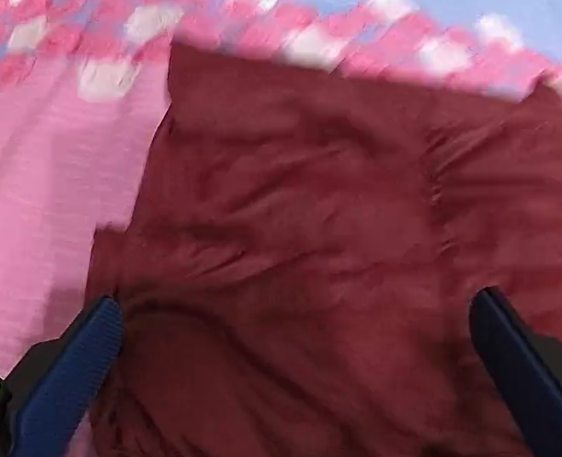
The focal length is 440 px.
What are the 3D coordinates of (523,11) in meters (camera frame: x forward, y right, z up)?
(0.274, 0.194, 0.166)

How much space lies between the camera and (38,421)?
2.77 inches

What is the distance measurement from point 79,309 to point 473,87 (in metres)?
0.243

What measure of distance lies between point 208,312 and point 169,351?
1.7 cm

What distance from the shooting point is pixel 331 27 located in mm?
250

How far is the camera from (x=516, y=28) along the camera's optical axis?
26.7cm

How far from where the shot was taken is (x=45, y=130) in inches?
7.18

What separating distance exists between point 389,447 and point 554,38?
0.317 m

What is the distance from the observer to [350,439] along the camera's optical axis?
0.111 metres

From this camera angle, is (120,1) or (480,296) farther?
(120,1)

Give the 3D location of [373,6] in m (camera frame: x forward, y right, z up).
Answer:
(0.263, 0.063, 0.149)

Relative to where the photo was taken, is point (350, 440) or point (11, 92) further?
point (11, 92)

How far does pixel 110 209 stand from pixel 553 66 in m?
0.298

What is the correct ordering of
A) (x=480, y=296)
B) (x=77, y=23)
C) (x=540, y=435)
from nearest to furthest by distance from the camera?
(x=540, y=435) → (x=480, y=296) → (x=77, y=23)

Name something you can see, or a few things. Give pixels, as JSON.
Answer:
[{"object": "maroon puffer jacket", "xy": [365, 239]}]

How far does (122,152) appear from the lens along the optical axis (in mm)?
185

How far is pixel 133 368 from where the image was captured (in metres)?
0.119

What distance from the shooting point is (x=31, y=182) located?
0.535 feet
